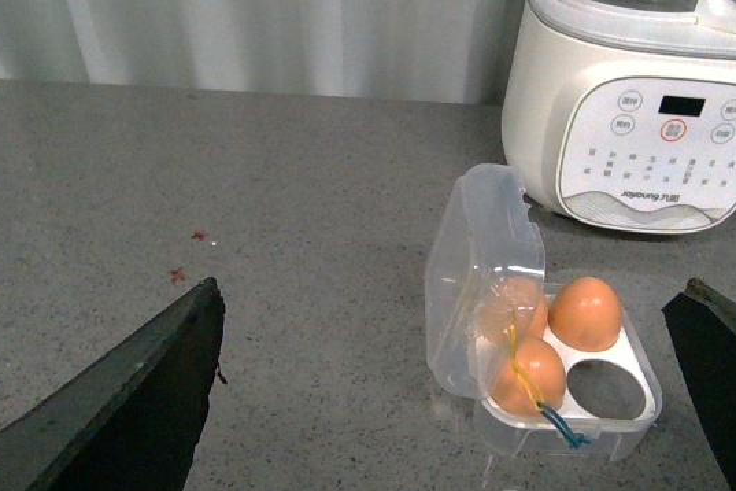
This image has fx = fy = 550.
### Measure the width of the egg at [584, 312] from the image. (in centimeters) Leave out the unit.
4.1

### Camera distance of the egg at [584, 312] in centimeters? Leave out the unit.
32.1

